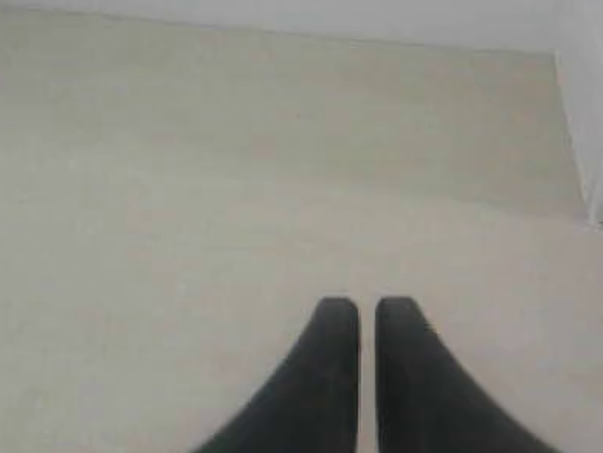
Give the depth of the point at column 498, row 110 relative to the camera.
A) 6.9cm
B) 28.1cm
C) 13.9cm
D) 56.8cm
D)

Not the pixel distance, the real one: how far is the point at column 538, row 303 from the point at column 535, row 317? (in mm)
11mm

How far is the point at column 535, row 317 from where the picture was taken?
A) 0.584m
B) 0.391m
B)

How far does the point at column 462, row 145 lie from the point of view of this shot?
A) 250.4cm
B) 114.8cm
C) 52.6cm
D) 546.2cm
C)

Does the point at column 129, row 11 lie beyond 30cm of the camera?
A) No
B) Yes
B)

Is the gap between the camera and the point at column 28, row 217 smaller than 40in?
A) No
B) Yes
B)

